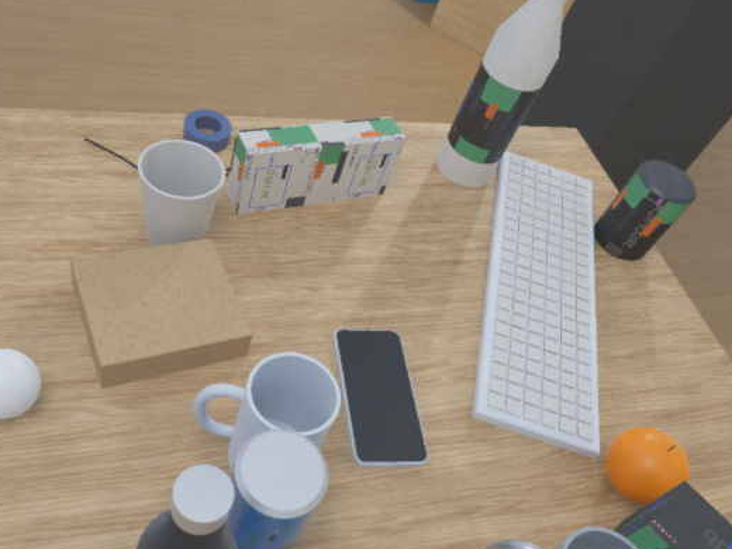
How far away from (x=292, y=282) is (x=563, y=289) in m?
0.320

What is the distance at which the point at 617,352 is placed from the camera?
2.666 feet

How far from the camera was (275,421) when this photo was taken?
62.5cm

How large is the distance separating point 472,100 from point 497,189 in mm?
131

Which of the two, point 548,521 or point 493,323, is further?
point 493,323

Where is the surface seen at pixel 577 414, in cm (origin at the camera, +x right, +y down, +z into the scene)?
(21.3, 14.2, 71.6)

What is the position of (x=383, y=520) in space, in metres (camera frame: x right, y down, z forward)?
(0.015, 0.213, 0.598)

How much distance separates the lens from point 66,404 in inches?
22.87

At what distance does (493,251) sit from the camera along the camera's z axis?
846mm

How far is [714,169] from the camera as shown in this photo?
2.472 meters

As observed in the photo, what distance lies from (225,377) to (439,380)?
0.218m

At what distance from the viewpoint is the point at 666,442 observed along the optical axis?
659mm

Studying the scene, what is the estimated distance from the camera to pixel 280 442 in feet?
1.585

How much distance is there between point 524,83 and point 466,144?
0.104 m

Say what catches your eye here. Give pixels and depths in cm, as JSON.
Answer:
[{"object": "can", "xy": [273, 496], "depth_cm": 45.6}, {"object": "bottle", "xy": [511, 73], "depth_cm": 81.1}]

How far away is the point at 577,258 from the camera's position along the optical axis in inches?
34.40
